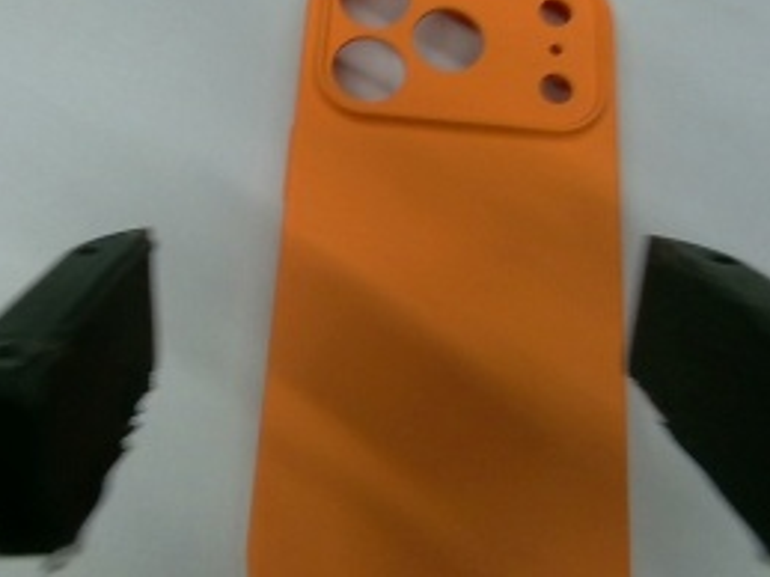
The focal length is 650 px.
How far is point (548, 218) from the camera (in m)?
0.148
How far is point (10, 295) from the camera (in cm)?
14.6
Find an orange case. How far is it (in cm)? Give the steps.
Position in the image: (441, 468)
Edges: (280, 263), (619, 263)
Apparent size = 619 − 280 = 339 px
True size ≈ 7.6 cm
Depth = focal length × true size ÷ apparent size = 650 × 7.6 ÷ 339 = 14.6 cm
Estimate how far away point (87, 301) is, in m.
0.075
